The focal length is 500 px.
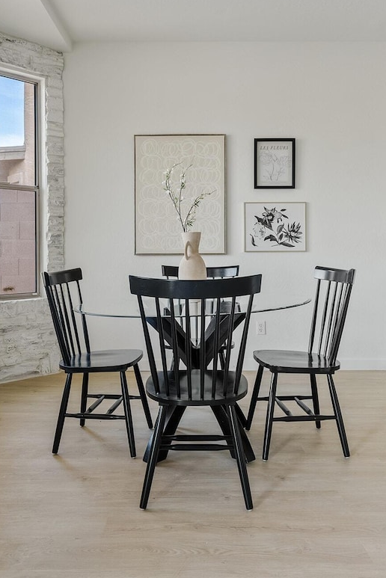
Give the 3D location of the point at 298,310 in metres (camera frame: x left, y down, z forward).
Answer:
(-0.87, 0.18, 4.16)

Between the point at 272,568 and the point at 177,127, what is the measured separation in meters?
3.28

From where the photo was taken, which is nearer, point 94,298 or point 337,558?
point 337,558

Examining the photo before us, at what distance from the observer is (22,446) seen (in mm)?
2592

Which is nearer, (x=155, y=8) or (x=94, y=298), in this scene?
(x=155, y=8)

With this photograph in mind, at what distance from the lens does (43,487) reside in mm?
2144

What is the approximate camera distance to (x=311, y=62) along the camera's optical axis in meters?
4.02

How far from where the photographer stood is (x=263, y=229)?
13.4 ft

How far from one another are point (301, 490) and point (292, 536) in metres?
0.34

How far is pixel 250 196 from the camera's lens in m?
4.06

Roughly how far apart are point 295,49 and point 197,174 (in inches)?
50.7

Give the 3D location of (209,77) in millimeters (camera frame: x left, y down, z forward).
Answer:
(-131, -1727, 4004)

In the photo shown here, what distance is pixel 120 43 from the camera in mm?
3977

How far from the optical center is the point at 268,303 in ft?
8.74

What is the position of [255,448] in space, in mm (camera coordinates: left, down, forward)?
(-316, 806, 2565)

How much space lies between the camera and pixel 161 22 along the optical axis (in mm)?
3626

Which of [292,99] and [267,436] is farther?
[292,99]

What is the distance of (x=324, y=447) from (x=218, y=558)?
108 centimetres

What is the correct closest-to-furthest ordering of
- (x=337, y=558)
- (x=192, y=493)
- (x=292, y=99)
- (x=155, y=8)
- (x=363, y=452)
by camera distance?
(x=337, y=558) < (x=192, y=493) < (x=363, y=452) < (x=155, y=8) < (x=292, y=99)

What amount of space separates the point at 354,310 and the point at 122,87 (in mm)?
2652

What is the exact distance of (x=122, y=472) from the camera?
2285 millimetres

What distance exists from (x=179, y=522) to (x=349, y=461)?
0.95m

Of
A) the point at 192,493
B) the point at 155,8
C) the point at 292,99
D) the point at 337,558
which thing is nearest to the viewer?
the point at 337,558
